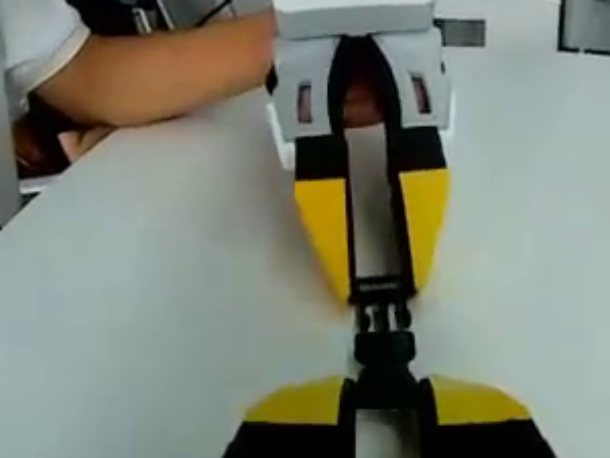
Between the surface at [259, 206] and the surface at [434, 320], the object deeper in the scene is the surface at [259, 206].
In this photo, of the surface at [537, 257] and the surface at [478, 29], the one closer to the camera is the surface at [537, 257].
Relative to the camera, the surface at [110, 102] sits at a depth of 369 mm.
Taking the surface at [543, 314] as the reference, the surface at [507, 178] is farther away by 92 mm.
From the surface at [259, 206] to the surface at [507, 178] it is 149 mm.
